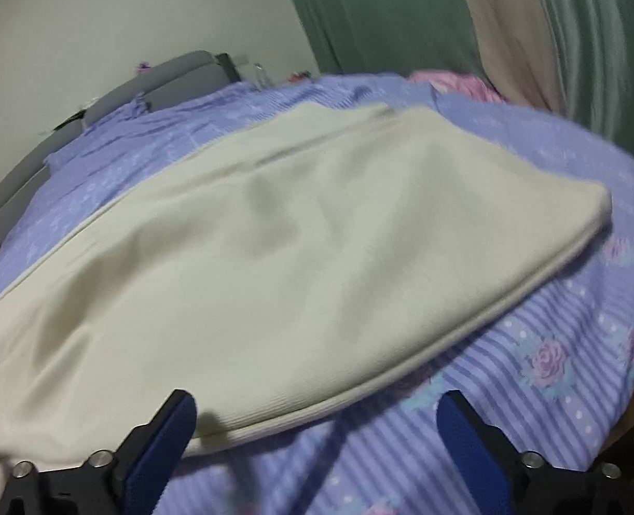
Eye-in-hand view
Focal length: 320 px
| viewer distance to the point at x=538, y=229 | 14cm. |
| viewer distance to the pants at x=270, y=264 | 17cm. |
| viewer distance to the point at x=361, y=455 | 10cm. |
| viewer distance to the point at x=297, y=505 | 9cm. |
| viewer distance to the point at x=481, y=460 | 6cm. |
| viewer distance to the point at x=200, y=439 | 10cm. |
